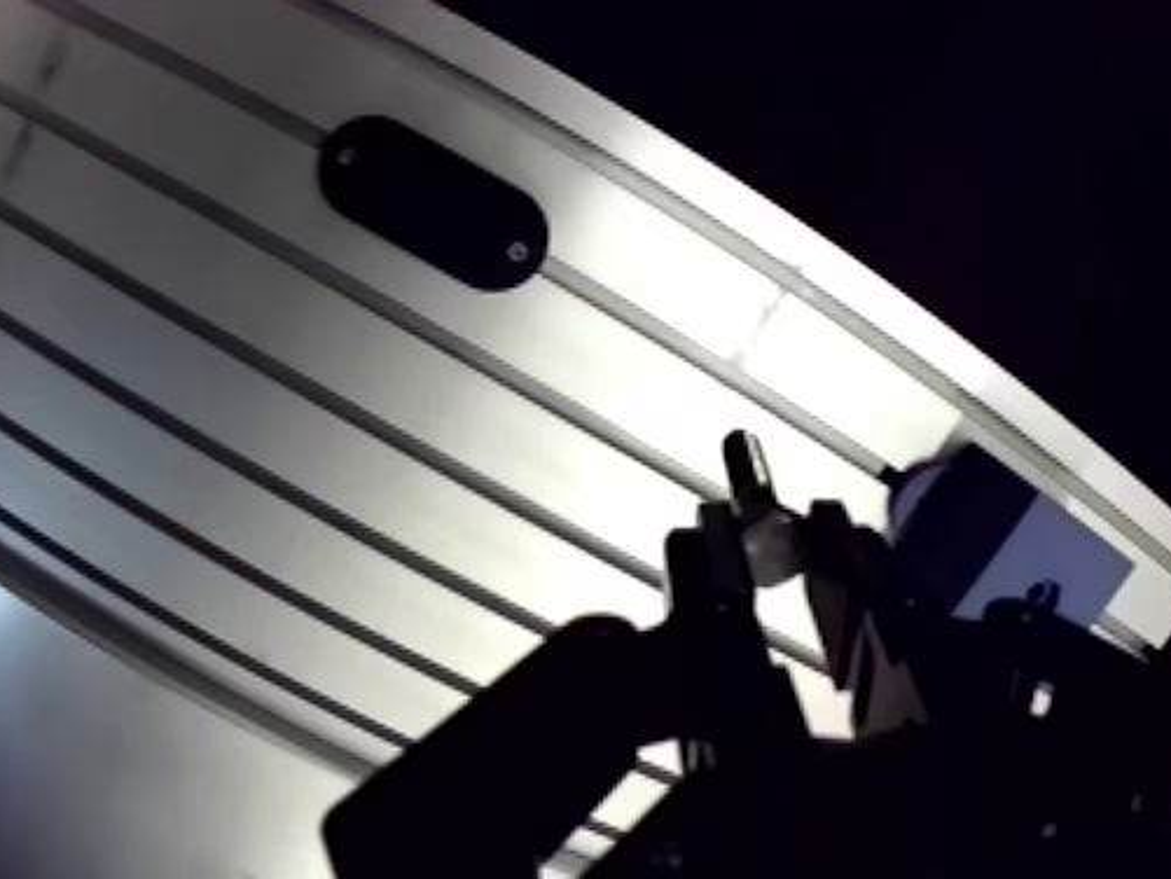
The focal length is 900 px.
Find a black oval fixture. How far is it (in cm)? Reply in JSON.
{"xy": [403, 188], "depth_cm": 34.7}
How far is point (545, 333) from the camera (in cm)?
38.1
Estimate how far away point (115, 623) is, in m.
0.413
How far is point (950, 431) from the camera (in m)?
0.408
